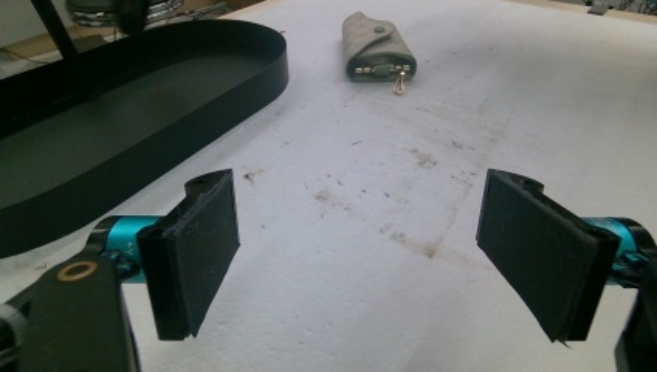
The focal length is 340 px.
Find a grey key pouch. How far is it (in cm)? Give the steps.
Position in the image: (380, 56)
Opposite edges: (344, 47), (406, 47)
Size in the image = 406 - 344 = 62 px
True size ≈ 5.6 cm
Depth = focal length * true size / size in the image = 340 * 5.6 / 62 = 30.7 cm
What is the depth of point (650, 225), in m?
0.185
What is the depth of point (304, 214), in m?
0.189
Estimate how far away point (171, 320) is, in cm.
7.2
